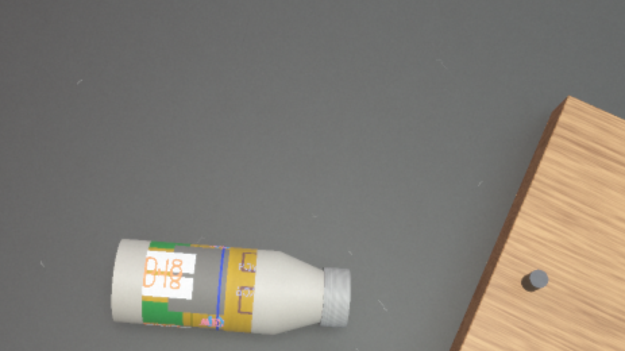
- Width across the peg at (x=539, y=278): 0.01 meters
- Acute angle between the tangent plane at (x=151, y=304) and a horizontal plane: 39°
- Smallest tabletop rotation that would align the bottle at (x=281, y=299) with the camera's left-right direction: 3°
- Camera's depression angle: 73°
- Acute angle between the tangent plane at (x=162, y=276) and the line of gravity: 88°
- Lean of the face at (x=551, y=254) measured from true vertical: 90°
